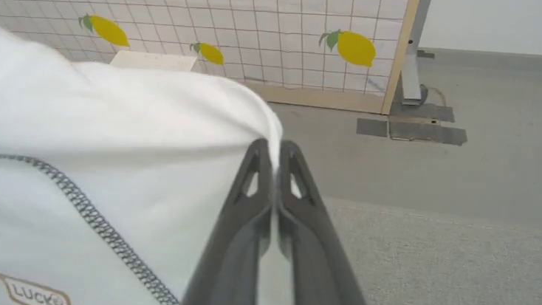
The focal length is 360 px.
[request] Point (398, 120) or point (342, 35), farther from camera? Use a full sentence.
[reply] Between point (342, 35) and point (398, 120), the one that lies farther from the camera is point (398, 120).
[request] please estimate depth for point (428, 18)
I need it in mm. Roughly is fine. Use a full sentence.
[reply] Point (428, 18) sits 840 mm from the camera.
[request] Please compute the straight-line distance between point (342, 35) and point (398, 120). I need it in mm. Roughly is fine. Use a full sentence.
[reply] The straight-line distance between point (342, 35) and point (398, 120) is 255 mm.
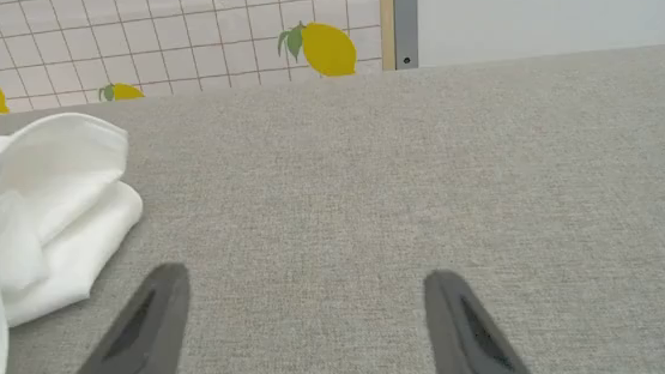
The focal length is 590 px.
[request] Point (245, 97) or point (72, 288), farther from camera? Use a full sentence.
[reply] Between point (72, 288) and point (245, 97), the one that lies farther from the camera is point (245, 97).
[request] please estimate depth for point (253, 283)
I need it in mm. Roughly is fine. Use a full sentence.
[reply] Point (253, 283) sits 235 mm from the camera.
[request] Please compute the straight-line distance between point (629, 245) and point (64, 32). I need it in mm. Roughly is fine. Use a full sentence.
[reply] The straight-line distance between point (629, 245) and point (64, 32) is 879 mm.
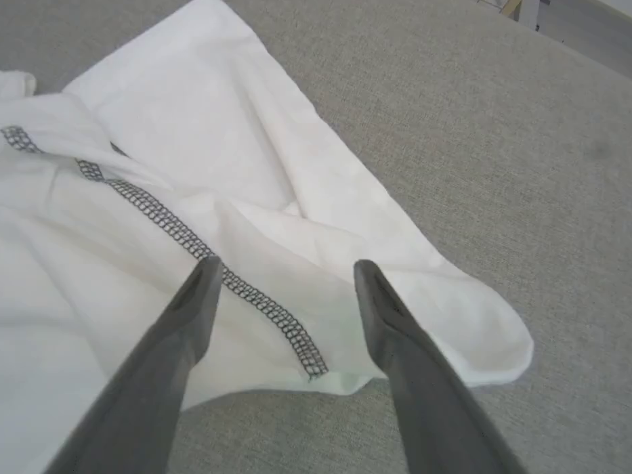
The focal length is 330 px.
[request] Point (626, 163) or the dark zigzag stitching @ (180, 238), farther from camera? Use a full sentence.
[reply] Between the dark zigzag stitching @ (180, 238) and point (626, 163), the one that lies farther from the camera is point (626, 163).
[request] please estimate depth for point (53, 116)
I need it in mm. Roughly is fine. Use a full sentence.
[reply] Point (53, 116) sits 133 mm from the camera.
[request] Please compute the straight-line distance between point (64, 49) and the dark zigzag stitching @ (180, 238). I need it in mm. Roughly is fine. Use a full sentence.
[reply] The straight-line distance between point (64, 49) and the dark zigzag stitching @ (180, 238) is 140 mm.
